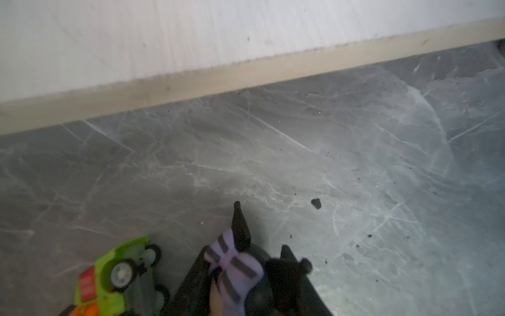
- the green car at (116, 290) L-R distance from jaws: 2 inches to the left
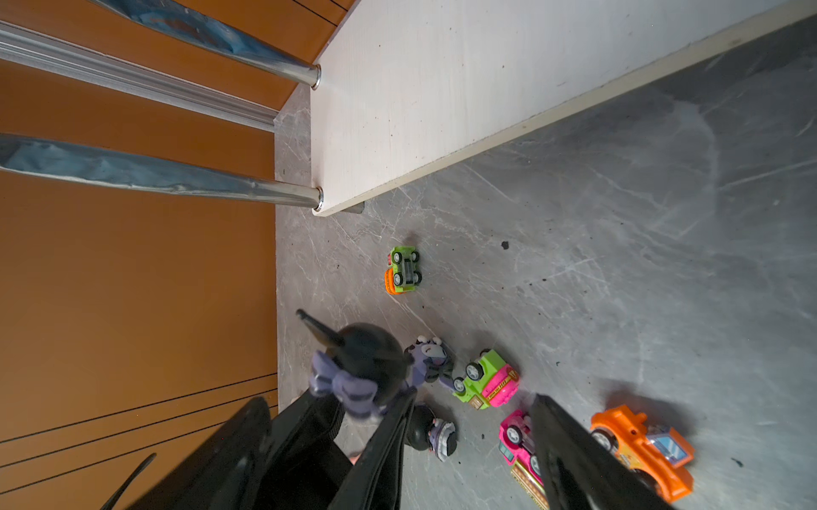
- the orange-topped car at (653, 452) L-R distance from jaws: 5 inches to the right
